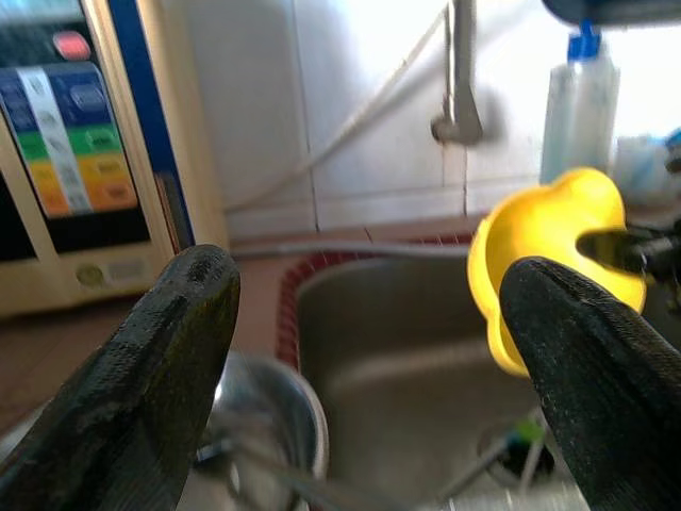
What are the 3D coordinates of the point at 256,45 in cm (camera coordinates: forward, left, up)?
(45.5, 9.1, 22.3)

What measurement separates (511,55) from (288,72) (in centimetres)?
26.0

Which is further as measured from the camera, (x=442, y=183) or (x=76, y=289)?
(x=442, y=183)

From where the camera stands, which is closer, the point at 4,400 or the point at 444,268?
the point at 4,400

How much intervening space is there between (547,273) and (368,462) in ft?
1.216

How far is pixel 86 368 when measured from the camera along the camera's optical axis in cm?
6.0

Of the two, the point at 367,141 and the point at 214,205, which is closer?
the point at 214,205

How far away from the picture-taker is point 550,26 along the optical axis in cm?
49.1

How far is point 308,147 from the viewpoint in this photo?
49.8 cm

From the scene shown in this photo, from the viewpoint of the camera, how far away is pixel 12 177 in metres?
0.302

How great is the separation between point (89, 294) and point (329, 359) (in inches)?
9.19

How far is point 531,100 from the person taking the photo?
0.518 m

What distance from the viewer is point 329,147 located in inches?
19.58

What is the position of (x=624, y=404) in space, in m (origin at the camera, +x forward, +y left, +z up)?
(0.064, -0.043, -0.023)

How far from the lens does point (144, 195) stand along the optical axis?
0.324m

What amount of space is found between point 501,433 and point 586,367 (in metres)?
0.404

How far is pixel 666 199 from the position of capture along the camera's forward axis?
0.509m

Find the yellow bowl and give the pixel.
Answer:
(543, 223)
